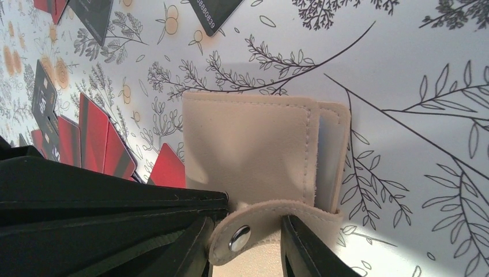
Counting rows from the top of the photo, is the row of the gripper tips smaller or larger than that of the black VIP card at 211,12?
larger
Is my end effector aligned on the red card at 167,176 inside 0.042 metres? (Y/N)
N
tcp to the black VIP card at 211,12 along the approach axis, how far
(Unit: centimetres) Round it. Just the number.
6
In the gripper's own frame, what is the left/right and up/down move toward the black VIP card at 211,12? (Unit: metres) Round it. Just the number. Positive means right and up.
[-0.02, 0.08]
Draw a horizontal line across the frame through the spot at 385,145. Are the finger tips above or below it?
below
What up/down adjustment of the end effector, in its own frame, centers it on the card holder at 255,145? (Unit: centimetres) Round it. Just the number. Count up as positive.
3
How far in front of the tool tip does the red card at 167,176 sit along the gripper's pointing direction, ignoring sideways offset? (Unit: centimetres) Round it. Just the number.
7
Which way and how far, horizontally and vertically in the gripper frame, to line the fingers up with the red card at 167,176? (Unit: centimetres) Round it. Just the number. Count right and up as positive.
[-6, -2]
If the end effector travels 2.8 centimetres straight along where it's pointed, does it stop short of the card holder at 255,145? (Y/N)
N
